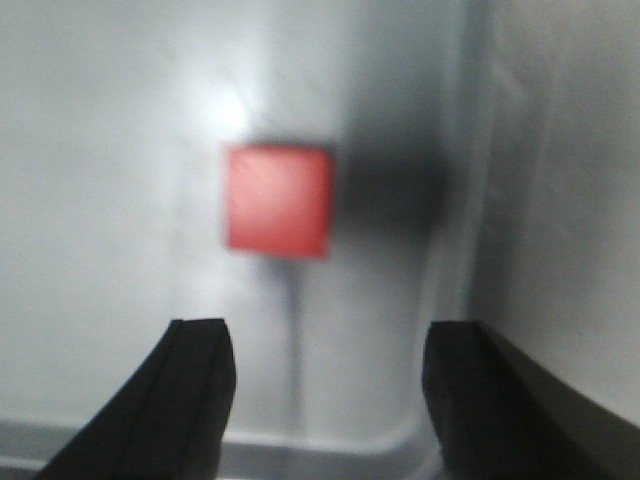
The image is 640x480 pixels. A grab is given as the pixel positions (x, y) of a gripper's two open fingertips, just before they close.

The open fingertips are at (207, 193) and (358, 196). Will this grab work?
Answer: Yes

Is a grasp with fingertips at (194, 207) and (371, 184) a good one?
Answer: Yes

